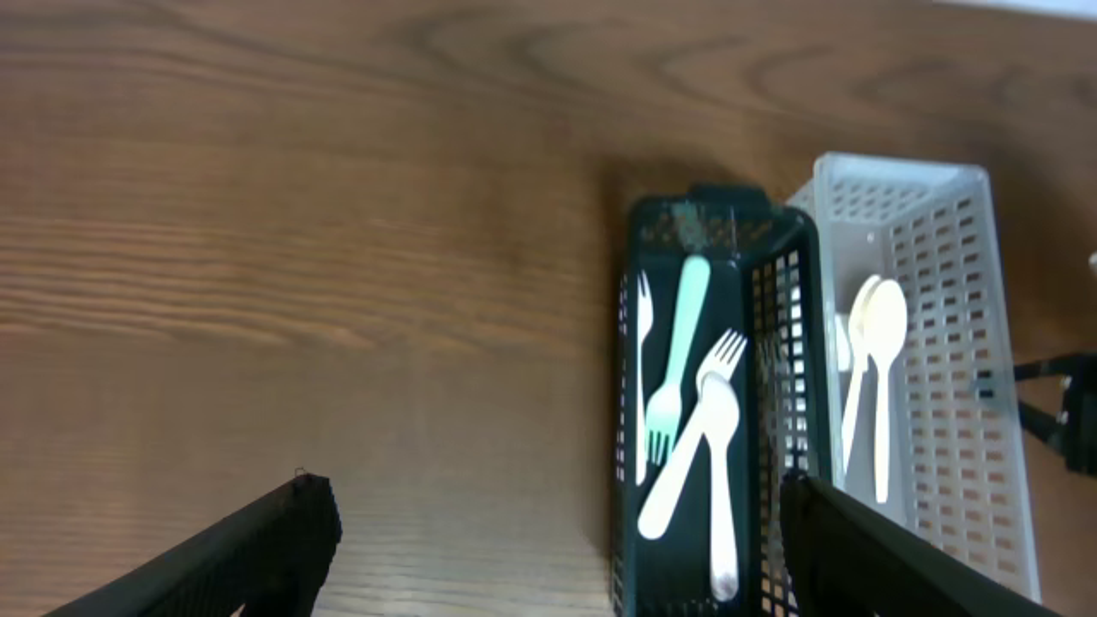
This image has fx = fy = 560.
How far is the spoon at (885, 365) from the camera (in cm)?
43.1
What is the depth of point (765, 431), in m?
0.396
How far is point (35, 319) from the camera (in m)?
0.369
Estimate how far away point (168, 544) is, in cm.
35.6
